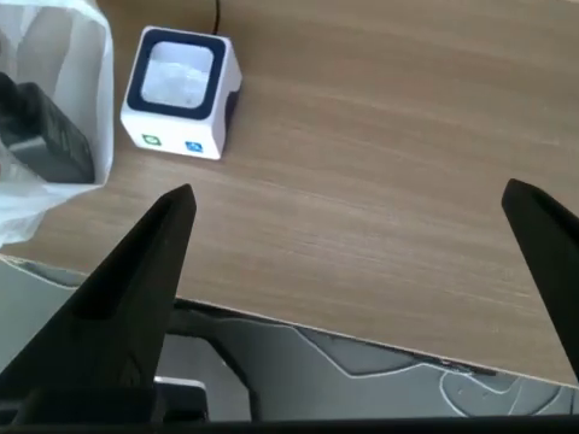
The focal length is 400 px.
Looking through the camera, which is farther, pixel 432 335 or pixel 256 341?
pixel 256 341

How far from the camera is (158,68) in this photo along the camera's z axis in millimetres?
404

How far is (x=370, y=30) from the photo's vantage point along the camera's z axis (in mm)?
494

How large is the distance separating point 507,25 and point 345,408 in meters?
0.961

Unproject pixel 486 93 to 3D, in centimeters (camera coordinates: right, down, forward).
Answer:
(24.2, -15.1, 46.8)

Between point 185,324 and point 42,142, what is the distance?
2.887 ft

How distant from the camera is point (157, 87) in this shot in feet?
1.311

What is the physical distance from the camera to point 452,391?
1.045m

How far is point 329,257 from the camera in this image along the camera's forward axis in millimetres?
408

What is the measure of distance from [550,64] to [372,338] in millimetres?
414

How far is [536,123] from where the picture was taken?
0.455m

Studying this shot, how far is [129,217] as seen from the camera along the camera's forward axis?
423 mm

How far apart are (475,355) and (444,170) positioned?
7.80 inches

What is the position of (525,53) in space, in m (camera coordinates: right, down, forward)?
(0.303, -0.210, 0.485)

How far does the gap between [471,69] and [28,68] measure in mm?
522

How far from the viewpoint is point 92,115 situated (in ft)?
1.459

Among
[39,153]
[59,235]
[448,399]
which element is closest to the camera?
[39,153]

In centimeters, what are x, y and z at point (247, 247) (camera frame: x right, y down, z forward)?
(-4.1, 3.2, 41.2)

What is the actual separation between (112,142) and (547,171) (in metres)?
0.476

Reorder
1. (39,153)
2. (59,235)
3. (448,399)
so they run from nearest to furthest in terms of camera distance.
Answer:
(39,153), (59,235), (448,399)

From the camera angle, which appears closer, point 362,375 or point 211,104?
point 211,104

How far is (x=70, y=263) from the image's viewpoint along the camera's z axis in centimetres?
40.9

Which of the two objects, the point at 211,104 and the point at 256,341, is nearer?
the point at 211,104
